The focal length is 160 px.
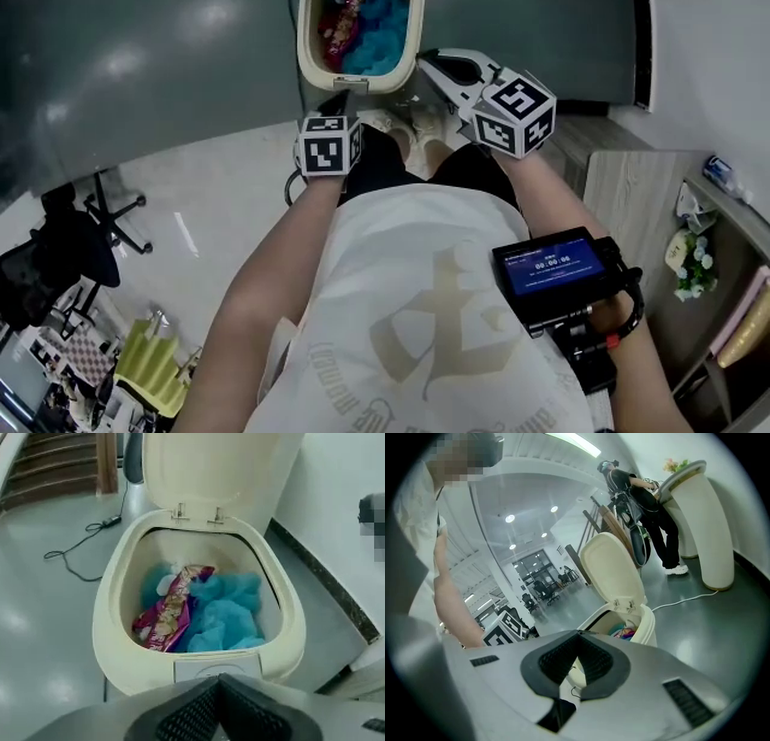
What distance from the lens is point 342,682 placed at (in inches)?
19.98

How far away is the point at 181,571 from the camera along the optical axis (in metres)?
0.325

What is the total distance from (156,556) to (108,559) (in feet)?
1.935

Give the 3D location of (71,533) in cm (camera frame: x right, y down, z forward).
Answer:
(-78.9, -34.0, 95.3)

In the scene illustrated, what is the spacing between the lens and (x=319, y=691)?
1.427 feet

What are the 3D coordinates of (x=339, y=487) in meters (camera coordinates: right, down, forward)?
(0.778, -0.567, 0.607)

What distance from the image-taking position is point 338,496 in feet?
2.065

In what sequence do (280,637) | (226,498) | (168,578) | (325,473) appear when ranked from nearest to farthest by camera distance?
1. (280,637)
2. (226,498)
3. (168,578)
4. (325,473)

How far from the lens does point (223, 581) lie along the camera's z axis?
0.291 metres

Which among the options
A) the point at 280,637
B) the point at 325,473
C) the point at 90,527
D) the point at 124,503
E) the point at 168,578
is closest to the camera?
the point at 280,637

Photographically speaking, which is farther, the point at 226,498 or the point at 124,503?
the point at 124,503

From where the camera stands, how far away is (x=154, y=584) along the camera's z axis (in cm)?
32.9

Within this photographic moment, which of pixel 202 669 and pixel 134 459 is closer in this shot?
pixel 202 669

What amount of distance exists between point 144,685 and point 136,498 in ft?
5.219

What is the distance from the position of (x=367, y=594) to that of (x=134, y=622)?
40.20 inches

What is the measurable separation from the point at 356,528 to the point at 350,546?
0.105 m

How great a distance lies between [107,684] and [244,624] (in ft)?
1.520

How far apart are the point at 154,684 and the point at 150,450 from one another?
0.954 ft

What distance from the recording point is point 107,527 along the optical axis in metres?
1.010

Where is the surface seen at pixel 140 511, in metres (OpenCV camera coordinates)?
(-0.395, -0.568, 1.185)

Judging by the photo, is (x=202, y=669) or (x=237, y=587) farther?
(x=237, y=587)

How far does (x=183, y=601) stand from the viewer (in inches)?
10.91

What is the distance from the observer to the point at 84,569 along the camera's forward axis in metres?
0.744
